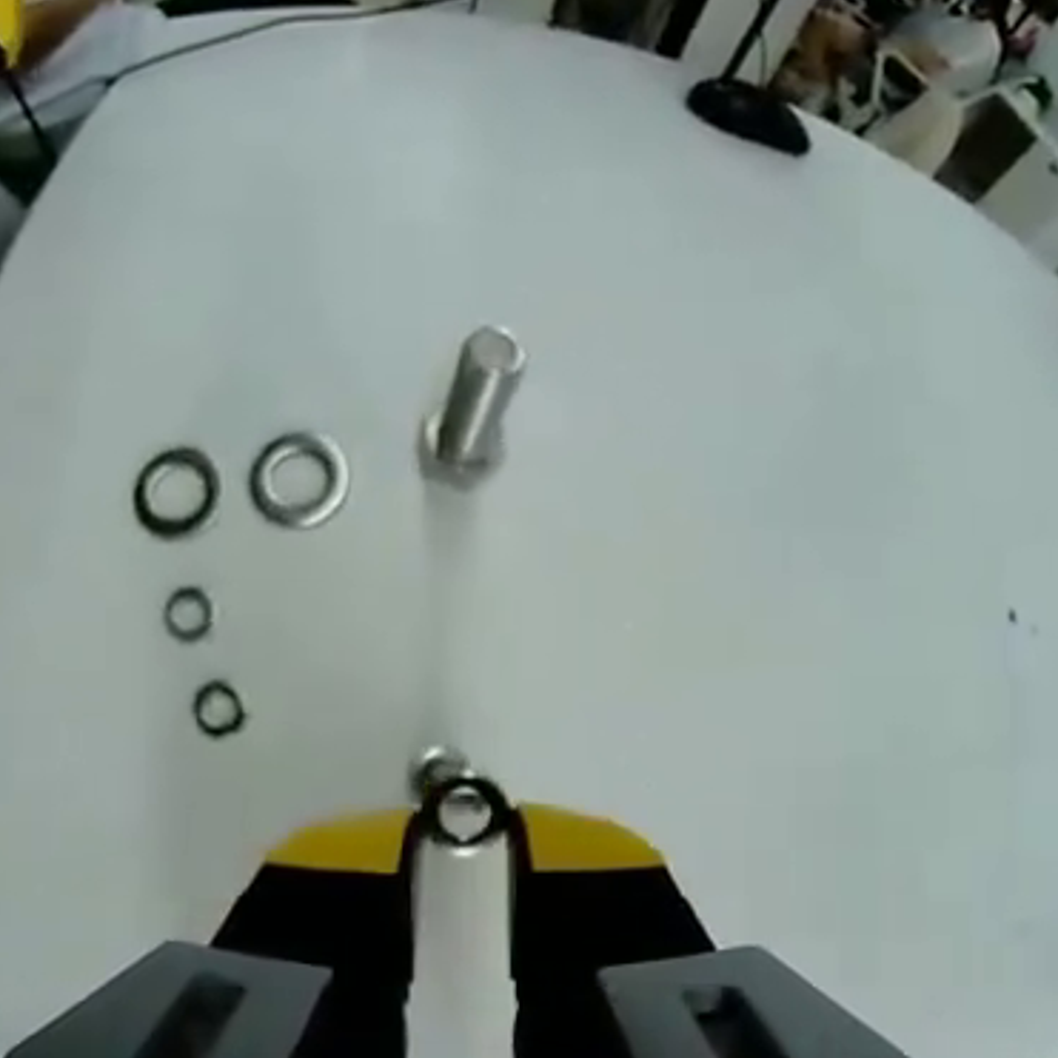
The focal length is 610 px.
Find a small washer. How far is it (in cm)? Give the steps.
Location: (295, 446)
Opposite edges: (249, 481), (346, 481)
Apparent span = 346 - 249 = 97 px
Real span ≈ 3.5 cm
Distance = focal length * real span / apparent span = 610 * 3.5 / 97 = 22.0 cm
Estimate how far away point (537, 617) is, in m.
0.210
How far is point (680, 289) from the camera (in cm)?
26.9
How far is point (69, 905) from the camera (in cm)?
15.5
